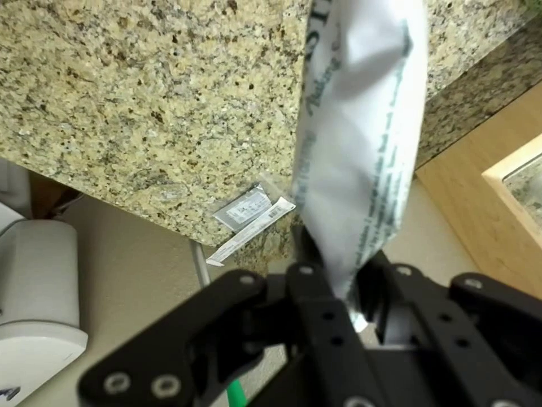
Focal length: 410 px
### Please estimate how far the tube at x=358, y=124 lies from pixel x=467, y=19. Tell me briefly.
My estimate is 18 inches.

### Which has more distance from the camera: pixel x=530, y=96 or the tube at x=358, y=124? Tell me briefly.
My answer is pixel x=530, y=96.

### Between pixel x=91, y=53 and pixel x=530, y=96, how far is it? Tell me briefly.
Roughly 18 inches.

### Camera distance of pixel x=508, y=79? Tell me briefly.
Around 19 inches.

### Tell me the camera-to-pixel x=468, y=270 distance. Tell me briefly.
17 inches, roughly.

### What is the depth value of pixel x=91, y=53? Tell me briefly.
16 inches from the camera.

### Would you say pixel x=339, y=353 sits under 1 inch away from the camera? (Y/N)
N.

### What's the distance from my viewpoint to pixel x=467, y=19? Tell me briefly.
It's about 19 inches away.

